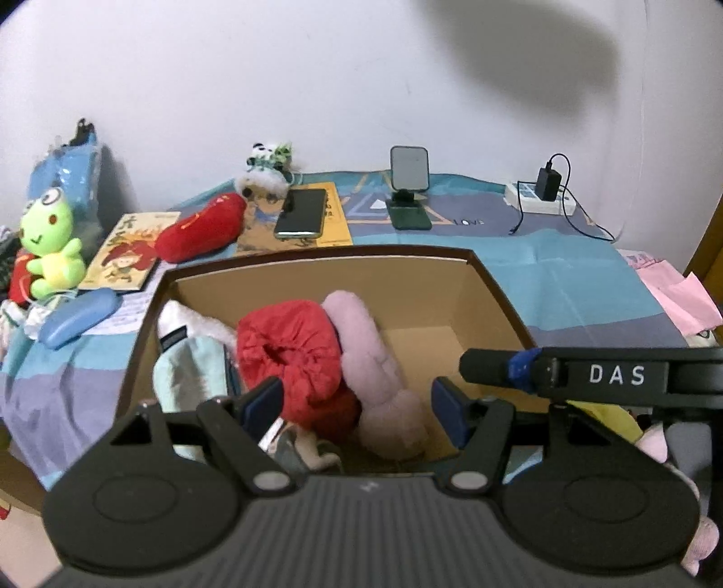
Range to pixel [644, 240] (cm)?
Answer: It's roughly 86.4 cm from the lens.
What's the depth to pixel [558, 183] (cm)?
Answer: It's roughly 59.5 cm from the lens.
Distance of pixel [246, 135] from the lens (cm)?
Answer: I'd say 55.2 cm.
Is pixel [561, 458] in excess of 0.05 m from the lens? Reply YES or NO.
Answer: YES
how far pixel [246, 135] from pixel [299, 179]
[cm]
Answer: 14.3 cm or so.
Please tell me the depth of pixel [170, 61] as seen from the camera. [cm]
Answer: Looks like 41.0 cm.
